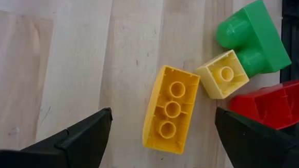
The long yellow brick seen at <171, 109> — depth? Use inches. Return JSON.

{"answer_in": 4.7}

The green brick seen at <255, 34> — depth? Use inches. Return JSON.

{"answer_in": 5.3}

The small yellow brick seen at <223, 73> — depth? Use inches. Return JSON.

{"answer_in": 5.3}

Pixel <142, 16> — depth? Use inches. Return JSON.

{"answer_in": 5.7}

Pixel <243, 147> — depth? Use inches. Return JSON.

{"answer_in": 3.1}

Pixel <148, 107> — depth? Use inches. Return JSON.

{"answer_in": 5.5}

